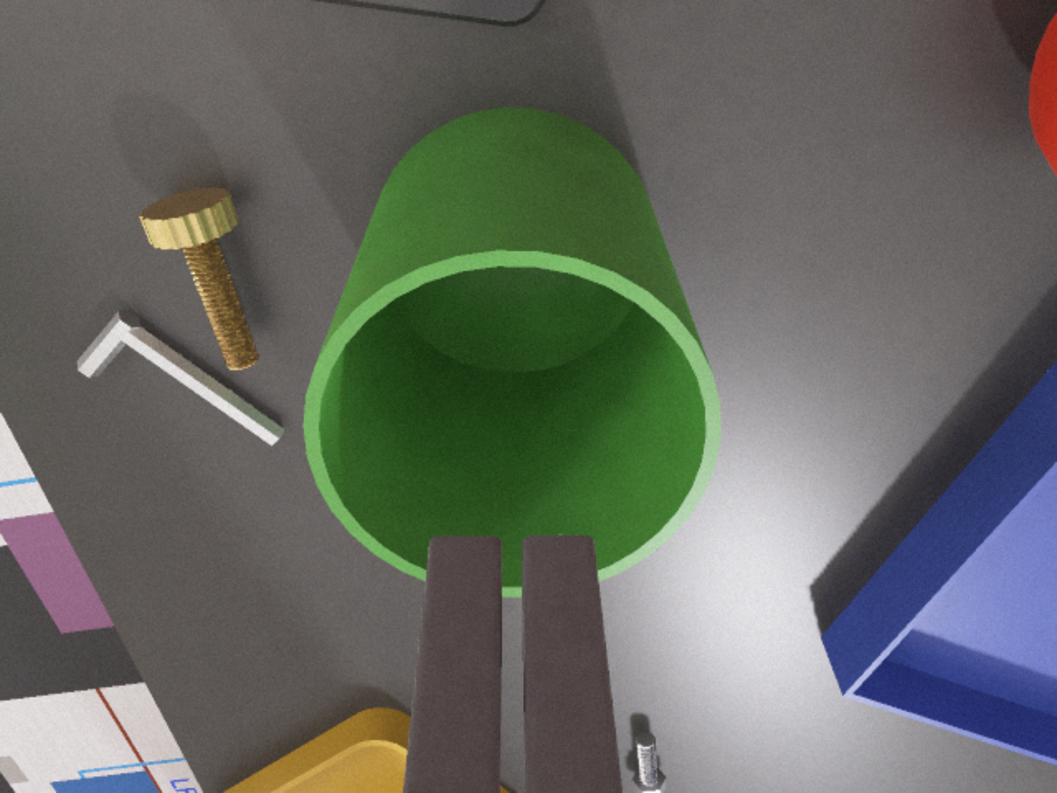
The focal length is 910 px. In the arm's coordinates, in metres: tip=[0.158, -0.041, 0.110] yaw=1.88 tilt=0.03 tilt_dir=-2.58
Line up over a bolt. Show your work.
Bolt: at (199, 235)
Where the gripper would land: (514, 201)
Error right in the image ≈ -0.083 m
Error up in the image ≈ -0.002 m
Image right, in the arm's axes = (cos(yaw), sin(yaw)) = (cos(1.88), sin(1.88)) = (-0.304, 0.953)
Image up, in the arm's axes = (-sin(yaw), cos(yaw)) = (-0.953, -0.304)
Move = error right × image right + error up × image up = -0.083 × (-0.304, 0.953) + (-0.002) × (-0.953, -0.304) = (0.027, -0.078) m
New position = tip + move = (0.158, -0.041) + (0.027, -0.078) = (0.185, -0.119) m
Distance to move = √(0.027² + (-0.078)²) = 0.083 m
Already lined up (within 0.02 m)? 0.083 ≥ 0.02, so no
